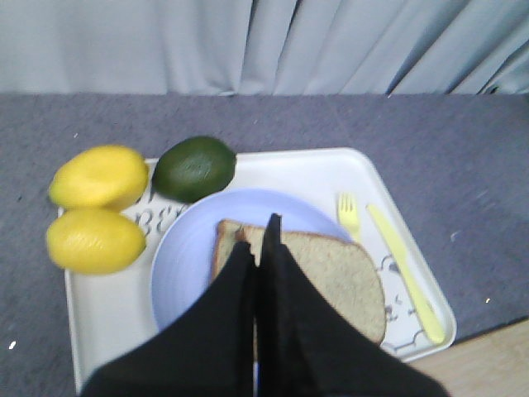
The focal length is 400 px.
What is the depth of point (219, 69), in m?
0.502
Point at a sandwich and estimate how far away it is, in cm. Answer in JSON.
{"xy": [339, 281], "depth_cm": 37.2}
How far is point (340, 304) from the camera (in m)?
0.360
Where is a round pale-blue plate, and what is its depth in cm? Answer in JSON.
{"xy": [187, 265], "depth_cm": 39.6}
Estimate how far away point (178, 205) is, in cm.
42.8
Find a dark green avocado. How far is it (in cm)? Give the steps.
Pixel: (193, 168)
Opposite edges: (152, 187), (233, 151)
Apparent size = √((233 − 152)² + (187 − 151)²) = 89 px
Real size ≈ 8.8 cm
Distance = focal length × real size / apparent size = 400 × 8.8 / 89 = 39.6 cm
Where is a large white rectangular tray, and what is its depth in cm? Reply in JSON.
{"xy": [273, 169], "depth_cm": 49.4}
